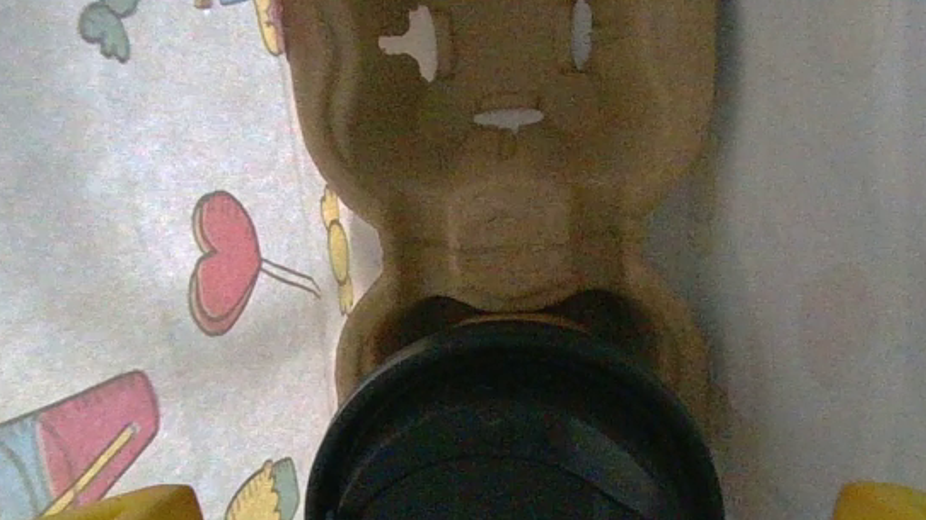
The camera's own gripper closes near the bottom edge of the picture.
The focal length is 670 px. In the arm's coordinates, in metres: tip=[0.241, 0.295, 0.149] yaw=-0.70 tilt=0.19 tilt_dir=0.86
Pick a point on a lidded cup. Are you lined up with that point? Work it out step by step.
Lidded cup: at (512, 495)
Spot straight below the gripper: (514, 421)
Gap right in the picture: about -0.001 m
Gap up in the picture: about -0.015 m
Picture right, in the arm's axes = (cos(yaw), sin(yaw)) = (cos(-0.70), sin(-0.70)) = (0.765, -0.644)
Picture up, in the arm's axes = (-sin(yaw), cos(yaw)) = (0.644, 0.765)
Move = gap right * picture right + gap up * picture up = -0.001 * (0.765, -0.644) + (-0.015) * (0.644, 0.765) = (-0.010, -0.011) m
Goal = tip + move = (0.241, 0.295) + (-0.010, -0.011) = (0.231, 0.284) m
Length of the move = sqrt((-0.010)^2 + (-0.011)^2) = 0.015 m
Lined up (within 0.02 m)? 0.015 < 0.02, so yes
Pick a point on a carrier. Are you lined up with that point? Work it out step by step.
Carrier: at (503, 79)
Spot straight below the gripper: (514, 421)
Gap right in the picture: about -0.001 m
Gap up in the picture: about 0.060 m
Picture right, in the arm's axes = (cos(yaw), sin(yaw)) = (cos(-0.70), sin(-0.70)) = (0.765, -0.644)
Picture up, in the arm's axes = (-sin(yaw), cos(yaw)) = (0.644, 0.765)
Move = gap right * picture right + gap up * picture up = -0.001 * (0.765, -0.644) + 0.060 * (0.644, 0.765) = (0.038, 0.047) m
Goal = tip + move = (0.241, 0.295) + (0.038, 0.047) = (0.279, 0.342) m
Length of the move = sqrt(0.038^2 + 0.047^2) = 0.060 m
Lined up (within 0.02 m)? 0.060 >= 0.02, so no
